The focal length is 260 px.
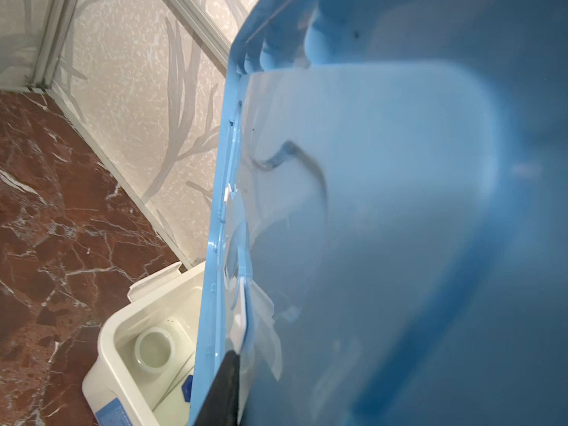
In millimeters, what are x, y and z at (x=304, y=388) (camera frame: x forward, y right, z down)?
(71, 5, 45)

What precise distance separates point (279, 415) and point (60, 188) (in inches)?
24.40

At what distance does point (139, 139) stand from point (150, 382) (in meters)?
0.488

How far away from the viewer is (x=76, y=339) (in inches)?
14.62

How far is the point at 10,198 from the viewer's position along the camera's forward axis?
408mm

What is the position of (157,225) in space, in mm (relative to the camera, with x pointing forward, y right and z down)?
(630, -324, 30)

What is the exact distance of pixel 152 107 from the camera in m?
0.564

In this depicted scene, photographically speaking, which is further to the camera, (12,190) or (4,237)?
(12,190)

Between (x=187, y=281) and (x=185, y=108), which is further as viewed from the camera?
(x=185, y=108)

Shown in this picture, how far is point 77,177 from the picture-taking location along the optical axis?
52.4cm

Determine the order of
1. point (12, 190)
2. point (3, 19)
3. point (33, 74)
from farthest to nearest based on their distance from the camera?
point (33, 74) → point (3, 19) → point (12, 190)

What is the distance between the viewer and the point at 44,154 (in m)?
0.499

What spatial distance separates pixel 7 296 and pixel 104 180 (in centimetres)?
30.2

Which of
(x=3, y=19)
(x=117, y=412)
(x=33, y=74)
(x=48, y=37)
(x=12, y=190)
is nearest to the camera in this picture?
(x=117, y=412)

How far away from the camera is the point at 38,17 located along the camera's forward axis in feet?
1.738

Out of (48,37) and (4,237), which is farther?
(48,37)

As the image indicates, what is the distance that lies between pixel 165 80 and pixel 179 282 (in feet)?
1.355

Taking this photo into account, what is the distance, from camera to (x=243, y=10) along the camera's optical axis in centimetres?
46.0

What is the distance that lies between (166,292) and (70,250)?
250 mm

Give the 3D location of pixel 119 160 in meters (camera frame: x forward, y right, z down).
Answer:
(0.631, -0.427, -0.126)

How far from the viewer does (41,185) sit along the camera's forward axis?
1.503ft

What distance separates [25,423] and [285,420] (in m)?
0.437

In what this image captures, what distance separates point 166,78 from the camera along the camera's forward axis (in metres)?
0.535
